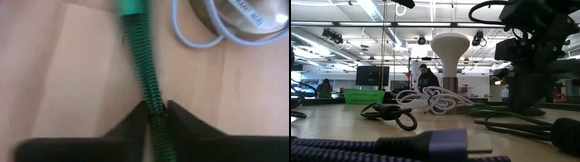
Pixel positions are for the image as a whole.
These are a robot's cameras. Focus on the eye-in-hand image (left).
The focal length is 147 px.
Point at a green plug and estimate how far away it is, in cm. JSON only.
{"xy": [130, 7], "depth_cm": 9.5}
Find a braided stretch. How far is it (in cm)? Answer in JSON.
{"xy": [151, 97], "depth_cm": 9.2}
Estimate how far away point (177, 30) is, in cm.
10.5
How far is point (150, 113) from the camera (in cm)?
9.2
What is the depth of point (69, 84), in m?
0.10
